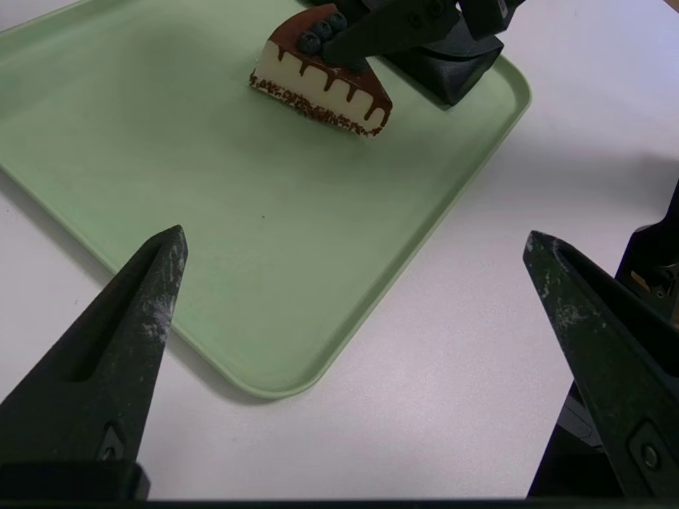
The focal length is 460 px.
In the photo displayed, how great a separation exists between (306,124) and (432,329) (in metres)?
0.166

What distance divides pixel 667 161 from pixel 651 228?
8.0 centimetres

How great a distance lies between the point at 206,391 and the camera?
229 millimetres

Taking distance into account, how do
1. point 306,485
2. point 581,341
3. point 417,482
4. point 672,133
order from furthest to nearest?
point 672,133 > point 417,482 > point 306,485 > point 581,341

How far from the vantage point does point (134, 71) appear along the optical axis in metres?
0.292

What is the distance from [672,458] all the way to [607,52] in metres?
0.579

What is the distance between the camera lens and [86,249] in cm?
23.7

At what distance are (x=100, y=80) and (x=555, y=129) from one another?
382 millimetres

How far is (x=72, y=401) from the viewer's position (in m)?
0.068

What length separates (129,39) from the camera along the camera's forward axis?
30.1 centimetres

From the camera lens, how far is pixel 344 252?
292 mm

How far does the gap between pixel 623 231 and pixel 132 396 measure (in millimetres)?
431

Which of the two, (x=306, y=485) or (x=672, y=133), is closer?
(x=306, y=485)

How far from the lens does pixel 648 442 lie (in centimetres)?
7.9

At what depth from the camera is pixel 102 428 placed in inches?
2.83

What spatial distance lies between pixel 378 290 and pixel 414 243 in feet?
0.158

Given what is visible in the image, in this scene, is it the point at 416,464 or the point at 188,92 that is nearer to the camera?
the point at 416,464

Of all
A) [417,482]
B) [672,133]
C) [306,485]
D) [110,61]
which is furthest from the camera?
[672,133]

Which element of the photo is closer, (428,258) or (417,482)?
(417,482)

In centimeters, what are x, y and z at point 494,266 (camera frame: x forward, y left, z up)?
(33.4, -11.2, -0.9)

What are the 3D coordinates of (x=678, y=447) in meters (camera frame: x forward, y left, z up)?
(0.073, -0.053, -0.030)

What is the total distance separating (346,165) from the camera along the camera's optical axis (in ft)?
1.055

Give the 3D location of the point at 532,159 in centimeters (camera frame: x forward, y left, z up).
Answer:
(40.0, -16.6, 8.2)
